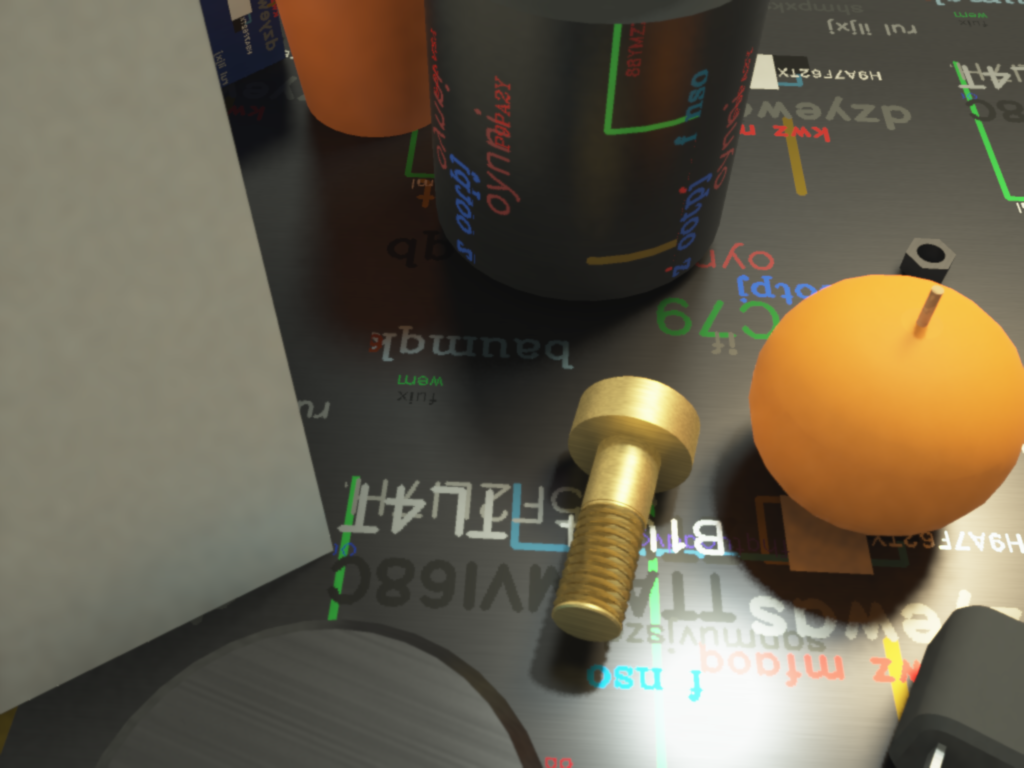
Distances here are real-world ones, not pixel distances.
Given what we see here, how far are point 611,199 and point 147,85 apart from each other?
14.5cm

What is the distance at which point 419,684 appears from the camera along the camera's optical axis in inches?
7.53

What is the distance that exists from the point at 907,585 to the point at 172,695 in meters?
0.166

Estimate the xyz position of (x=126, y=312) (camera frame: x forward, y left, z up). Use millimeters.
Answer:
(166, 62, 11)

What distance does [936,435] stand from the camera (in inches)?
8.38

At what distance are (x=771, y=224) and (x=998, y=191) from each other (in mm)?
78

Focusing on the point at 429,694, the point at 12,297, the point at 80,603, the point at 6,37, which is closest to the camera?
the point at 6,37

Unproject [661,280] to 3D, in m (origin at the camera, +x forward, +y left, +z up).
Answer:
(0.296, -0.043, 0.030)

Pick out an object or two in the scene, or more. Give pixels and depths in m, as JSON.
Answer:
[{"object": "bolt", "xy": [618, 497], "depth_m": 0.232}]

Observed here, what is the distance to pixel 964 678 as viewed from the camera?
0.199 m

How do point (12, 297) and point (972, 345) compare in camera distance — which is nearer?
point (12, 297)

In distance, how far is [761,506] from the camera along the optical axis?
10.15 inches

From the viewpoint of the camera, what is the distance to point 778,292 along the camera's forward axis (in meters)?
0.305

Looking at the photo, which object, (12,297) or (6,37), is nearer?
(6,37)

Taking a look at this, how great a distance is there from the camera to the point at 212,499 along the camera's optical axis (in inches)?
8.29

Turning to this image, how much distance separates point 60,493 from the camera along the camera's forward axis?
0.186m

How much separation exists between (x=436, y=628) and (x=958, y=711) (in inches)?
4.32

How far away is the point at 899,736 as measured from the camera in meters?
0.208
